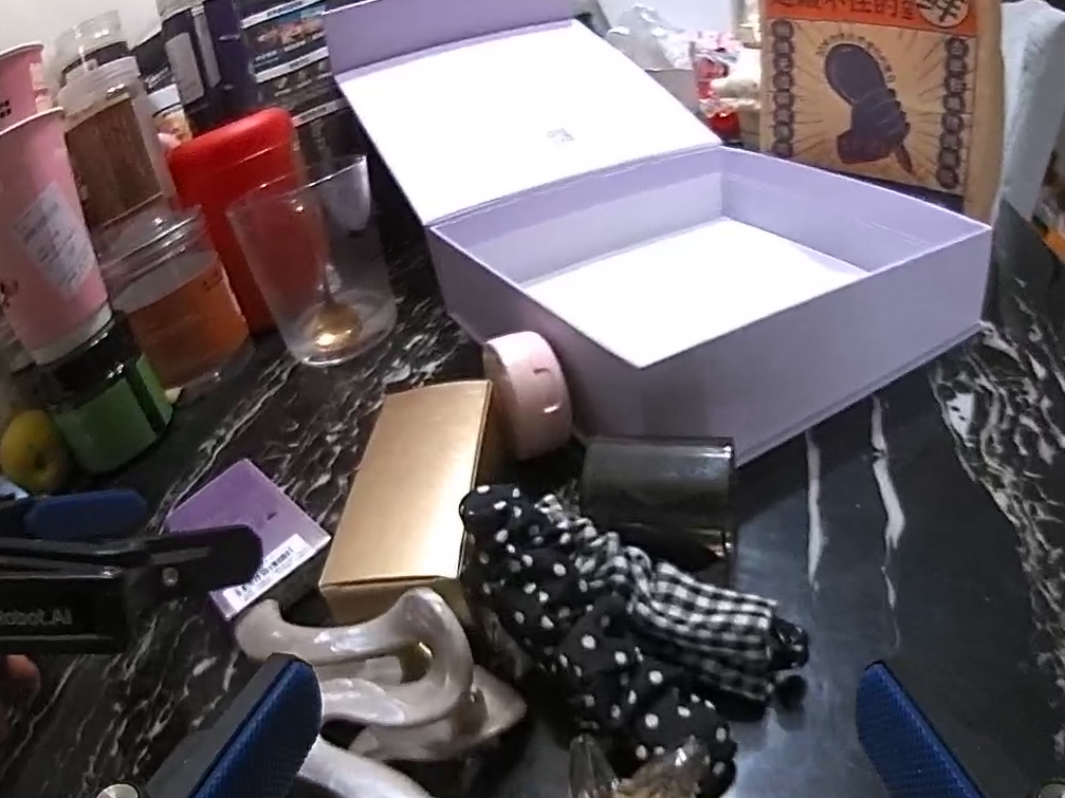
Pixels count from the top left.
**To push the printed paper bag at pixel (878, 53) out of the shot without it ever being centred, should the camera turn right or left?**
left

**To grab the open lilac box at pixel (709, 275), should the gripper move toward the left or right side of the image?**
right

